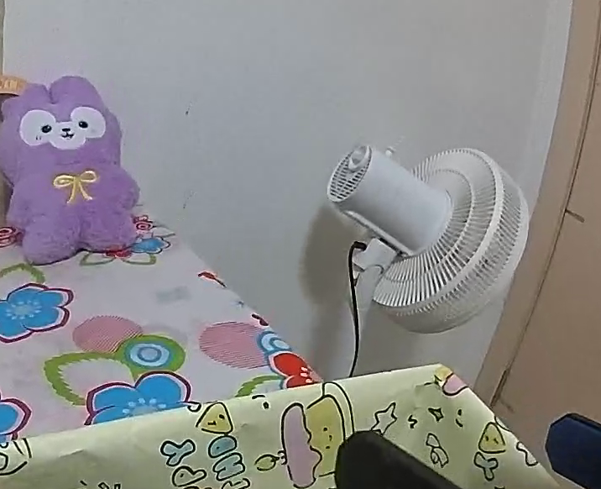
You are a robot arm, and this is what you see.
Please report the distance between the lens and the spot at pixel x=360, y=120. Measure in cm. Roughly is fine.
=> Approximately 83 centimeters.
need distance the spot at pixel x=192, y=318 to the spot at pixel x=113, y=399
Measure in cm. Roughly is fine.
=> Approximately 12 centimeters.
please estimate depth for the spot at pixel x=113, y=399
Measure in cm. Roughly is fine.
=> Approximately 30 centimeters.
